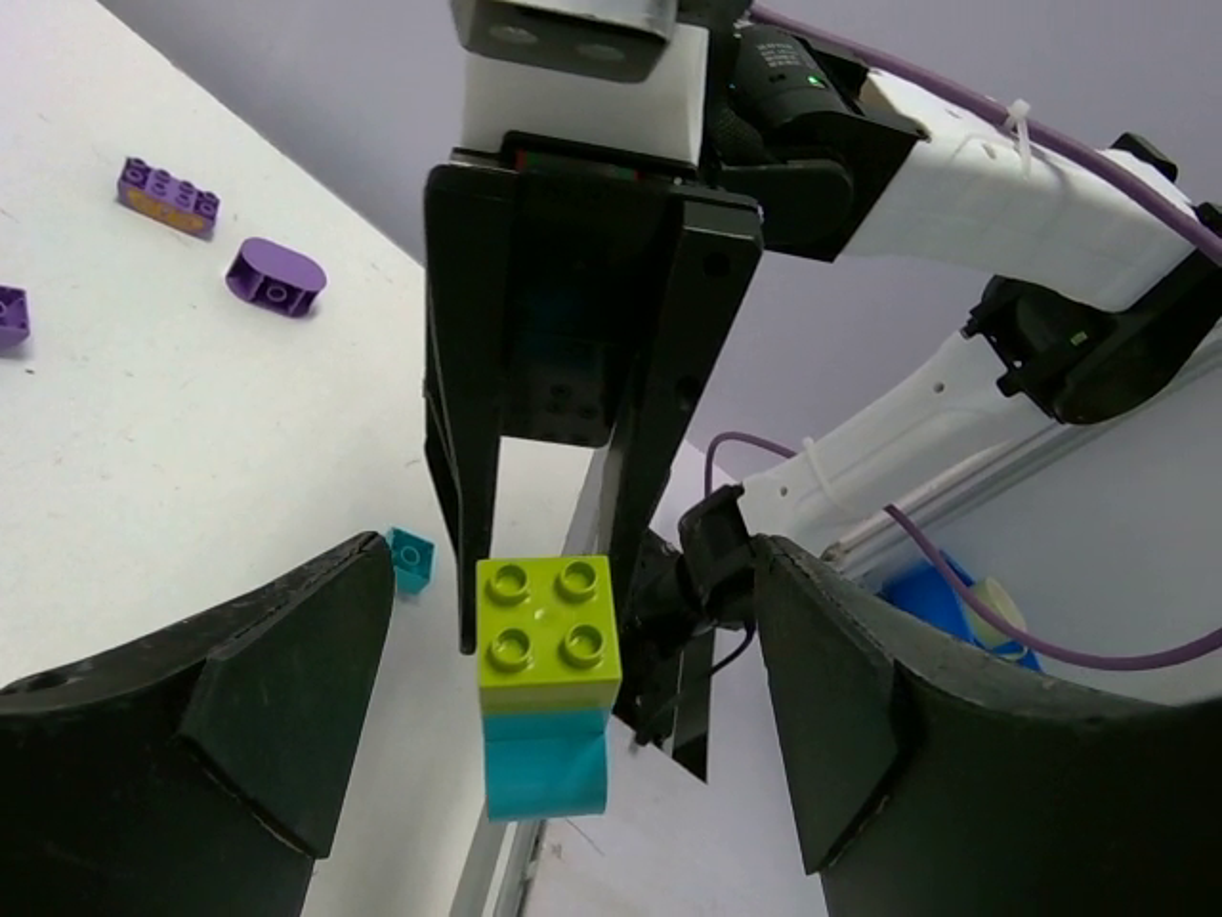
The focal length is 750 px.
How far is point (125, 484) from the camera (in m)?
0.408
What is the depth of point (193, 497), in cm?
43.0
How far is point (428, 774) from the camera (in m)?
0.431
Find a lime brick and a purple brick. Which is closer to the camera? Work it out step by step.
Lime brick: at (545, 629), depth ~ 16.9 cm
Purple brick: at (159, 195), depth ~ 52.0 cm
Compare the depths: 16.9 < 52.0
Closer: lime brick
